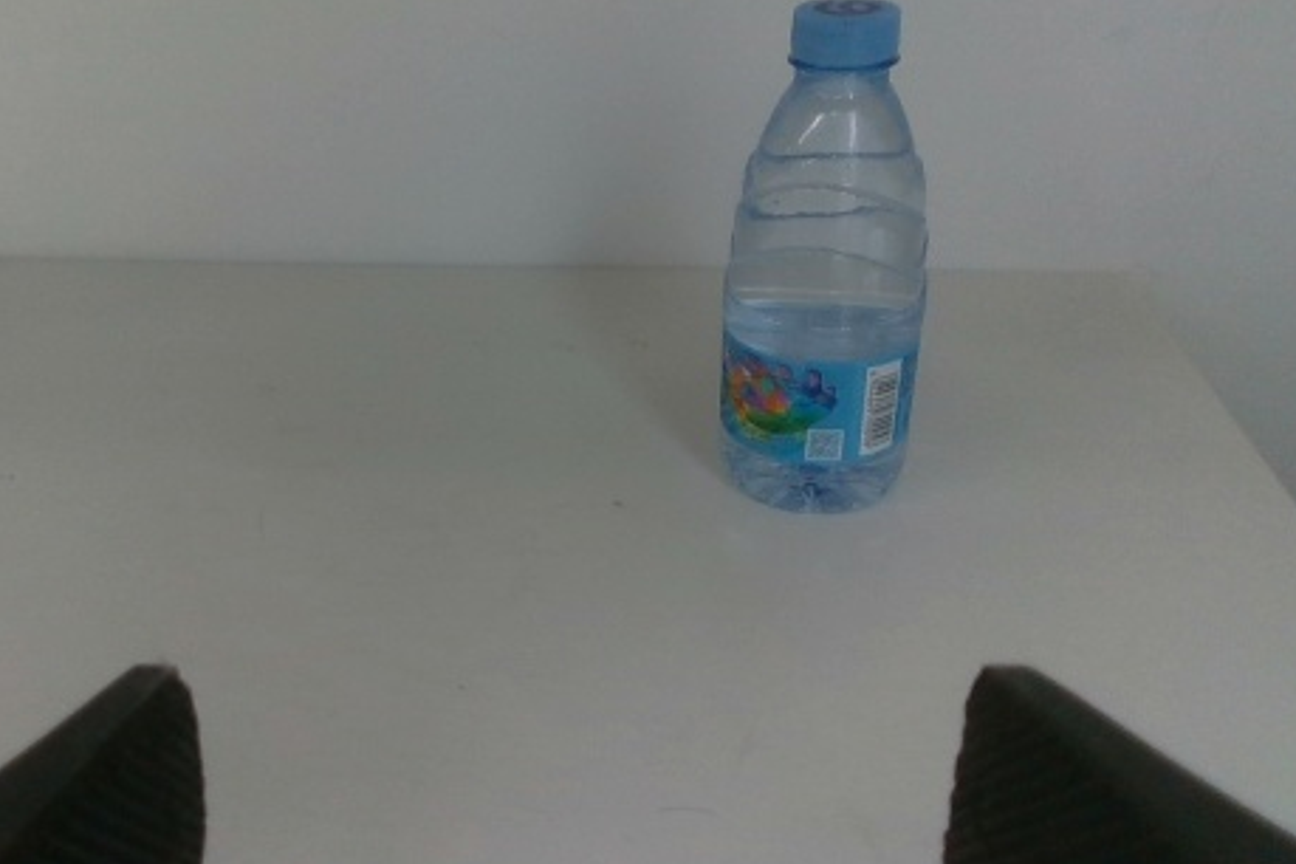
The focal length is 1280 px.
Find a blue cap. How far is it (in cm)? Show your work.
Location: (848, 26)
Edge pixels: (792, 33), (899, 33)
Apparent size = 899 - 792 = 107 px
True size ~ 3.1 cm
Depth = focal length * true size / apparent size = 1280 * 3.1 / 107 = 37.1 cm
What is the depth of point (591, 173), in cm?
63.3
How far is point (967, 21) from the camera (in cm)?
57.6
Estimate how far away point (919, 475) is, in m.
0.47
